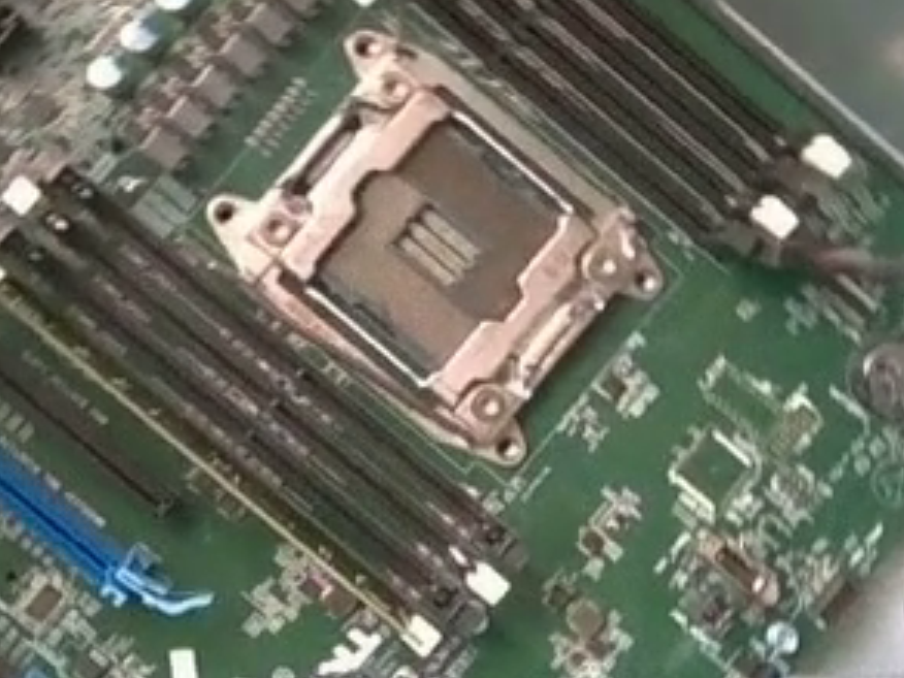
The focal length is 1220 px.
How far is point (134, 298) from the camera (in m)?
0.31
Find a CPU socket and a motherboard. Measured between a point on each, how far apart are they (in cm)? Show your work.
CPU socket: pixel (425, 239), depth ~ 31.5 cm
Motherboard: pixel (267, 292), depth ~ 31.2 cm
Gap in the image plane ~ 4.3 cm
Depth gap = 31.5 - 31.2 = 0.3 cm
Distance = sqrt(gap in the image plane**2 + depth gap**2) = sqrt(4.3**2 + 0.3**2) = 4.3 cm
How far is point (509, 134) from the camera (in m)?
0.32
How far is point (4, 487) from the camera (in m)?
0.30
